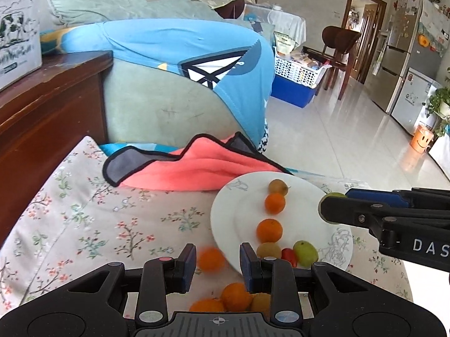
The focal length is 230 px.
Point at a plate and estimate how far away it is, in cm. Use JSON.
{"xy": [237, 211], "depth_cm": 31.6}
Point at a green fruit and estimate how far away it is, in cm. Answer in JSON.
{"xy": [306, 253], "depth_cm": 25.5}
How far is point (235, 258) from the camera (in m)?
0.26
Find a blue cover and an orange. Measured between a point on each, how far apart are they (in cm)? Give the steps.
Blue cover: at (228, 58), depth ≈ 32.5 cm
Orange: at (270, 231), depth ≈ 27.4 cm
Difference across the image ≈ 26.3 cm
Depth difference = 32.5 - 27.4 = 5.1 cm
Straight-line distance = √(difference across the image² + depth difference²) = √(26.3² + 5.1²) = 26.8 cm
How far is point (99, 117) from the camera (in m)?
0.39
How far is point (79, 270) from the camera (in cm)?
22.2
